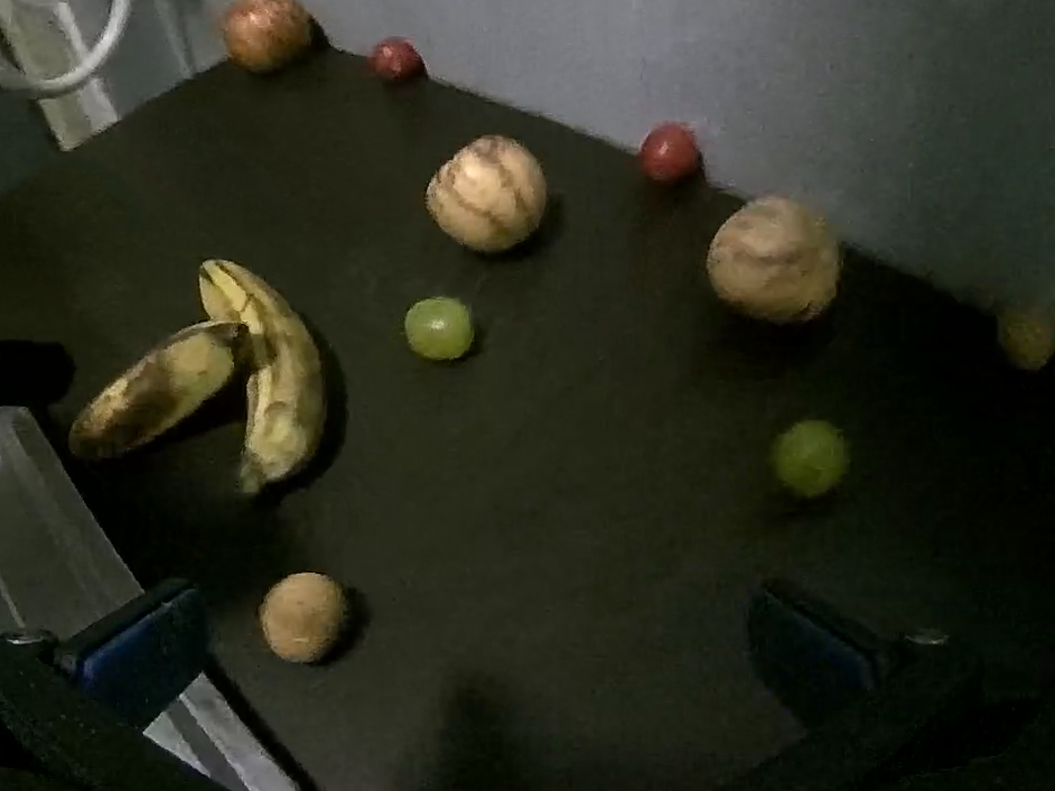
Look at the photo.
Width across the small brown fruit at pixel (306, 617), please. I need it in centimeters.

The small brown fruit at pixel (306, 617): about 2.9 centimeters.

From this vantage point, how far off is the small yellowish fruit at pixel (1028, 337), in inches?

10.9 inches from the camera.

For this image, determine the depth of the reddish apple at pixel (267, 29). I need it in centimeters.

Roughly 53.3 centimeters.

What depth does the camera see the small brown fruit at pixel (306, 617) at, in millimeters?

Estimated at 251 millimeters.

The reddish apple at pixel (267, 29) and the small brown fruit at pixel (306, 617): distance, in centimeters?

Roughly 43.6 centimeters in a straight line.

